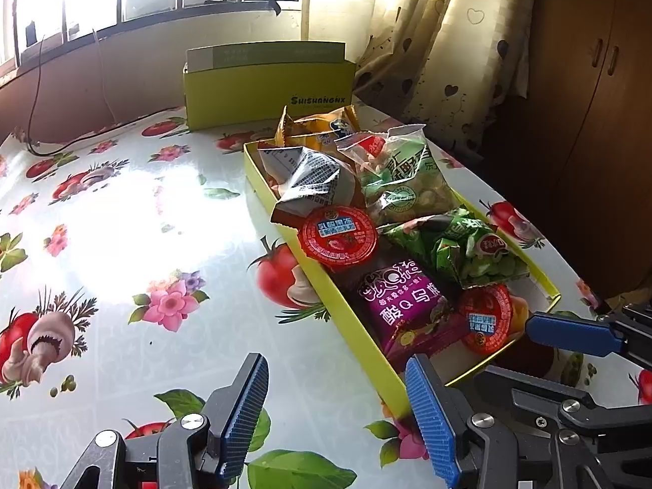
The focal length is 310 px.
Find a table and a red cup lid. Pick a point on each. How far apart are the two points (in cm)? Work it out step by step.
Table: pixel (126, 257), depth: about 21.4 cm
Red cup lid: pixel (339, 235), depth: about 18.3 cm
Gap across the image: about 17.6 cm
Depth gap = 21.4 - 18.3 = 3.1 cm
Total distance = sqrt(gap across the image^2 + depth gap^2) = sqrt(17.6^2 + 3.1^2) = 17.9 cm
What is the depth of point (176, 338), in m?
0.174
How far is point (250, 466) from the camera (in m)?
0.132
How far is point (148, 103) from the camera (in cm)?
52.8
